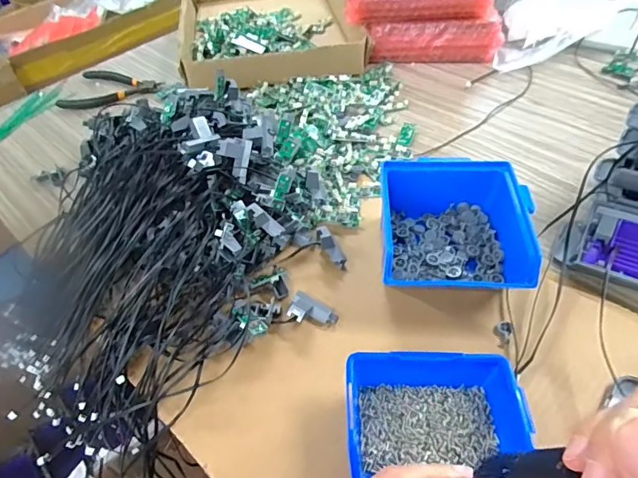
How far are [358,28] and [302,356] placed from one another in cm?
55.7

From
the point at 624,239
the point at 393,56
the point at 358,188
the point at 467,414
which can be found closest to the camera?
the point at 467,414

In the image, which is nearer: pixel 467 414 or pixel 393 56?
pixel 467 414

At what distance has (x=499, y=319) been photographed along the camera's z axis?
38.3 cm

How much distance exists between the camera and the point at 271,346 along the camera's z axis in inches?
14.52

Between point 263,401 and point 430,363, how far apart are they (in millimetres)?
128

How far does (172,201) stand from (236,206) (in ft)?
0.20

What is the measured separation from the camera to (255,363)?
360 mm

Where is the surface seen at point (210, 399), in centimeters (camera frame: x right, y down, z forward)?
(-8.5, 12.7, 34.0)

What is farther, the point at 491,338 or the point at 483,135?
the point at 483,135

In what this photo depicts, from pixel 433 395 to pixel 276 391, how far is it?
117 millimetres

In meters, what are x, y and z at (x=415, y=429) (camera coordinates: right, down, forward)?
(0.066, 0.131, 0.305)

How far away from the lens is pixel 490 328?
0.38 m

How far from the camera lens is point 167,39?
0.83m

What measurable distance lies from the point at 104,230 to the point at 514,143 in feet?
1.58

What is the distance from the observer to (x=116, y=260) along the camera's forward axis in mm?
401

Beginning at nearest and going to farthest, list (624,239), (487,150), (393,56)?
(624,239), (487,150), (393,56)

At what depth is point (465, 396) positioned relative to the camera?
32.1 centimetres

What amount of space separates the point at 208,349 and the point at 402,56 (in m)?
0.57

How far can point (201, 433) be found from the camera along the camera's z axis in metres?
0.32

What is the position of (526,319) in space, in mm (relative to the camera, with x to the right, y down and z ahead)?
(170, 67, 378)

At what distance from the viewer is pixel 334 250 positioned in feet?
1.40

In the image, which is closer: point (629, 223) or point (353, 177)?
point (629, 223)
